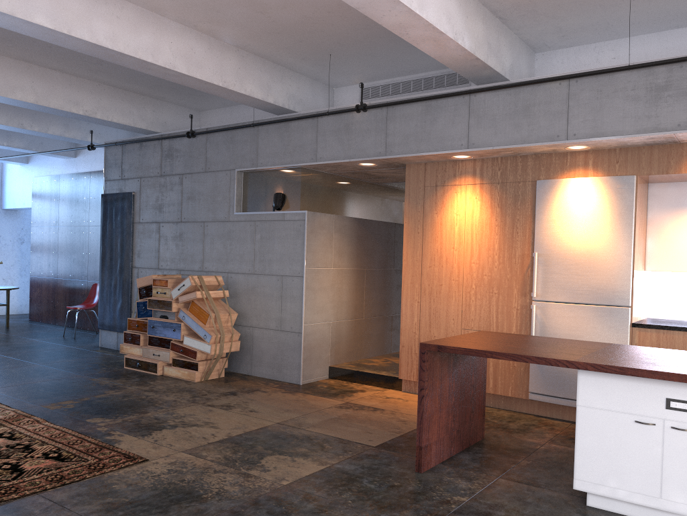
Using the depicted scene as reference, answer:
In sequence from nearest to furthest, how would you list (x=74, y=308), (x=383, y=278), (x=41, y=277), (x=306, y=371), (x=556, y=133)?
(x=556, y=133), (x=306, y=371), (x=383, y=278), (x=74, y=308), (x=41, y=277)

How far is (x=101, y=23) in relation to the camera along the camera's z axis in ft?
18.1

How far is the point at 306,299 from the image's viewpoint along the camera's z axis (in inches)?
290

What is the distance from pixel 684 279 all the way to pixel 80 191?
10936 mm

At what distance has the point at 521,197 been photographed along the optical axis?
6262 millimetres

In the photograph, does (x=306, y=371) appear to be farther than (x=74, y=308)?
No

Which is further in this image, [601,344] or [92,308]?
[92,308]

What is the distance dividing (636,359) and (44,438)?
4574mm

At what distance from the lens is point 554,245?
6.01 metres

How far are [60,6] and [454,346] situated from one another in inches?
176

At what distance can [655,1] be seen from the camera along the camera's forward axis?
17.5ft

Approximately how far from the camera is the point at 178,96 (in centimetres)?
907

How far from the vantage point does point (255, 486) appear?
4.04 metres

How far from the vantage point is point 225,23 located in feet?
20.3

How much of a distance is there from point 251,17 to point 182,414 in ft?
13.1

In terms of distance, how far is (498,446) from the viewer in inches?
201

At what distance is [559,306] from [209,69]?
14.9 feet

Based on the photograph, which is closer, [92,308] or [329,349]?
[329,349]

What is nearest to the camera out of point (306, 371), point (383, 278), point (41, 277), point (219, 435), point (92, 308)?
point (219, 435)

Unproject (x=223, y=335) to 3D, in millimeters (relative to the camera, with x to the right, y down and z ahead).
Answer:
(-1788, 792, 7293)

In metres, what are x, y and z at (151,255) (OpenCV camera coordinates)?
(-3.31, -0.23, 9.04)

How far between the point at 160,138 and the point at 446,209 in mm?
4601

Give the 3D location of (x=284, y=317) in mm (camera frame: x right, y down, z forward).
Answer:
(-1058, 585, 7489)
